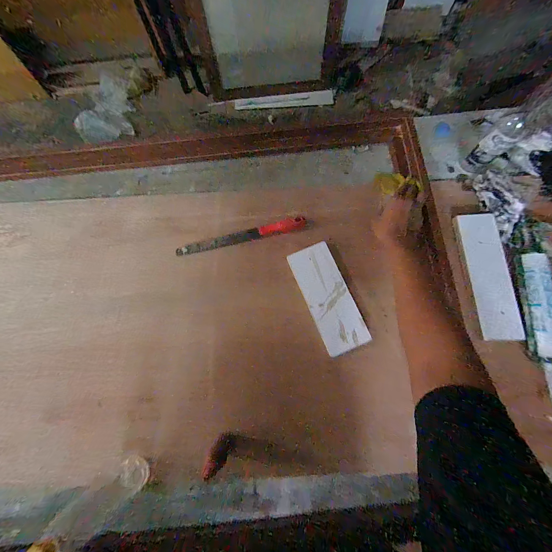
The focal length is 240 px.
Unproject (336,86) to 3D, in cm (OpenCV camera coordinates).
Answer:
(17.0, -53.4, 67.9)

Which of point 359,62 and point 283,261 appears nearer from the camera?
point 283,261

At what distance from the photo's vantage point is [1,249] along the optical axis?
559 mm

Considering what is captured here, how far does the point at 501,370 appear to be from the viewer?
1.674 ft

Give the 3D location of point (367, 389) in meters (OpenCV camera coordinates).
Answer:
(0.193, 0.239, 0.506)

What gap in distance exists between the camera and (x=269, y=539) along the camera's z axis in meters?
0.430

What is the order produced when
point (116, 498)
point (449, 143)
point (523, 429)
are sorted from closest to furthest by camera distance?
point (116, 498) → point (523, 429) → point (449, 143)

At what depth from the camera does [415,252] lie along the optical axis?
51.0 centimetres

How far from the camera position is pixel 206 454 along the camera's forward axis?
0.489 meters

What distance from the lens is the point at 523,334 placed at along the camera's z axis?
1.581ft

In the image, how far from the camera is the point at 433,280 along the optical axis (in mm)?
487

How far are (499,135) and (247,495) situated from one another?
2.899 ft

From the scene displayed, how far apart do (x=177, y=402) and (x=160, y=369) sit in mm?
77

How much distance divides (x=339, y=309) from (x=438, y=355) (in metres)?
0.195

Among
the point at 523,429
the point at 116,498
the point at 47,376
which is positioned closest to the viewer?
the point at 116,498

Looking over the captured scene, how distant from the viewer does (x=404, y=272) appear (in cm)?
51.1

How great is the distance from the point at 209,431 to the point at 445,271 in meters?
0.585

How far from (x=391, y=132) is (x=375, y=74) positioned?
0.198 meters

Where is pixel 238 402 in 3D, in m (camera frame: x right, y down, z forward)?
(-0.083, 0.280, 0.532)

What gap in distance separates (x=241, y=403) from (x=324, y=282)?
0.324m

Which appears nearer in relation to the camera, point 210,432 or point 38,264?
point 210,432

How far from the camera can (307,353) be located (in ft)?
1.845
